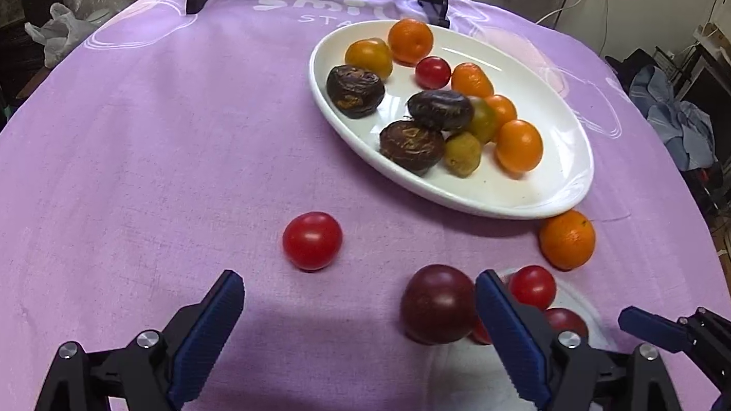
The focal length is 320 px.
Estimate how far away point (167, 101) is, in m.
0.211
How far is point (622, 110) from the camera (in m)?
0.376
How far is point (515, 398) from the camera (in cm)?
12.9
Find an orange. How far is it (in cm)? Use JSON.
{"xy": [567, 239], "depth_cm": 17.2}
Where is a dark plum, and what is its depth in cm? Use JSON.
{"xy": [438, 304], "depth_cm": 12.9}
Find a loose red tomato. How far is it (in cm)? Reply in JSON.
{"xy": [312, 239], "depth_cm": 14.8}
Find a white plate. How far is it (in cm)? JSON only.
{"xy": [563, 119], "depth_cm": 26.3}
